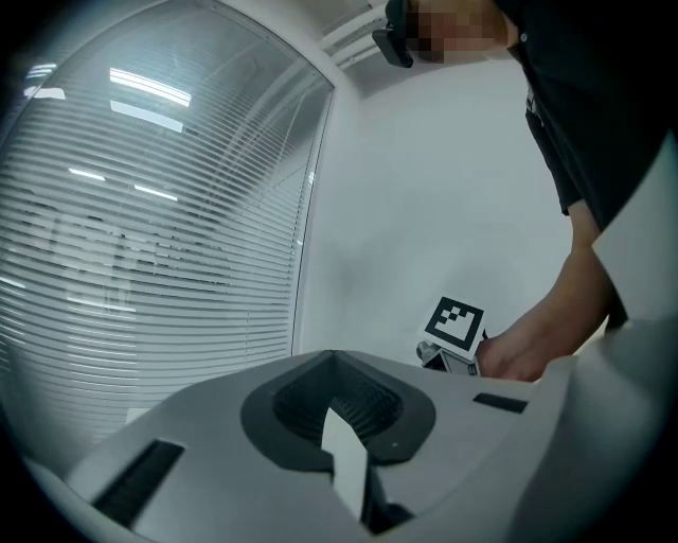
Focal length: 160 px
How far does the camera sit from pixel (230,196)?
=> The depth is 39.0 cm.
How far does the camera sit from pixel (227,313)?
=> The depth is 39.2 cm.
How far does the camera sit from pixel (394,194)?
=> The depth is 50.0 cm.
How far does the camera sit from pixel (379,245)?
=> The depth is 50.4 cm.
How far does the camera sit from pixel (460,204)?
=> The depth is 39.9 cm.
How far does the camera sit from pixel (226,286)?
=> The depth is 39.4 cm.
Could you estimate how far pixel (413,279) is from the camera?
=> The depth is 44.4 cm.
